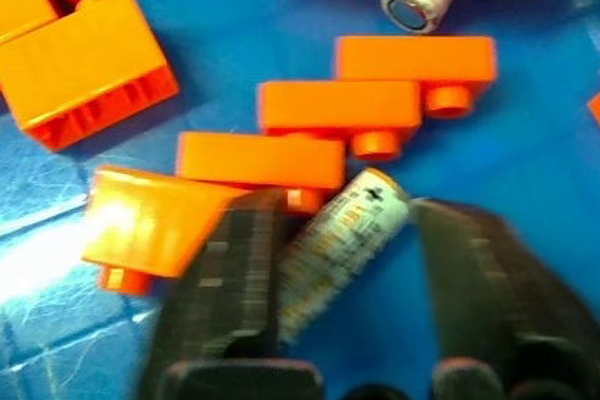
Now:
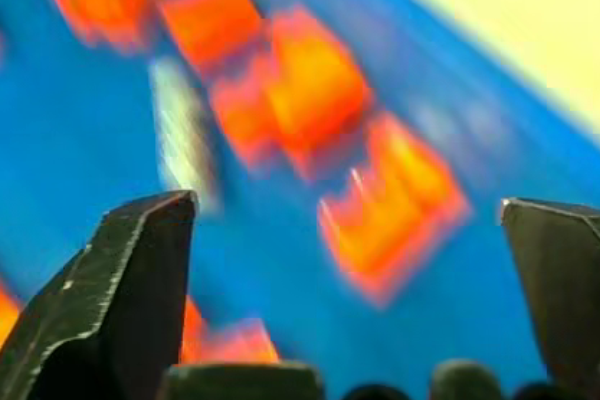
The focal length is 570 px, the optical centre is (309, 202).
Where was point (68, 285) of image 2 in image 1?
on the gripper
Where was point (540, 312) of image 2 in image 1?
on the gripper
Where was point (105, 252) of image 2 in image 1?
on the gripper
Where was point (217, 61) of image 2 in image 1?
out of view
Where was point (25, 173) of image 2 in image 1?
out of view
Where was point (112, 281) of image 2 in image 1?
on the gripper
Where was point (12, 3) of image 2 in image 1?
out of view
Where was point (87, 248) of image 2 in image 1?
on the gripper
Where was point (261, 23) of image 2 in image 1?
out of view
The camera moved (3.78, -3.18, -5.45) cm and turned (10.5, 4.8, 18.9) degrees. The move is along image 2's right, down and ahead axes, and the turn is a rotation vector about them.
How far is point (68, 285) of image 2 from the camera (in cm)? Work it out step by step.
Same point in image 1: it moves with the camera, so can't triangulate
Depth by eye ≈ 6.5 cm
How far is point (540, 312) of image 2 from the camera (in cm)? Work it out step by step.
Same point in image 1: it moves with the camera, so can't triangulate
Depth by eye ≈ 8.8 cm
